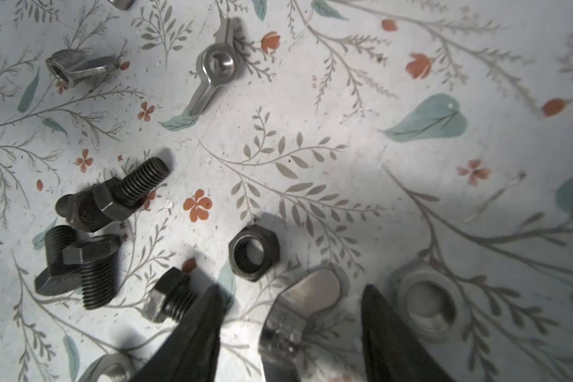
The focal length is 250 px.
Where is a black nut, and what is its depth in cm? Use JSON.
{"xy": [254, 251], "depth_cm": 12.4}
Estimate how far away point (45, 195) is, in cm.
17.2
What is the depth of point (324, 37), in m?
0.132
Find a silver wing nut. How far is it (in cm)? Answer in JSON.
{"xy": [305, 305], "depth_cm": 10.8}
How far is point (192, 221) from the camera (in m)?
0.137
